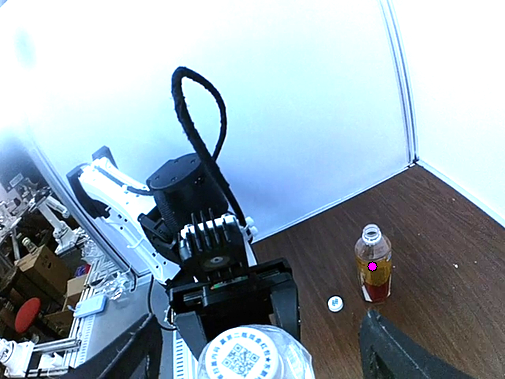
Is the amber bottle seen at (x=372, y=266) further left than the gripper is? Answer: Nope.
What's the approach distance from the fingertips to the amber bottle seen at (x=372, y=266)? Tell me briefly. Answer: 0.256 meters along the approach axis.
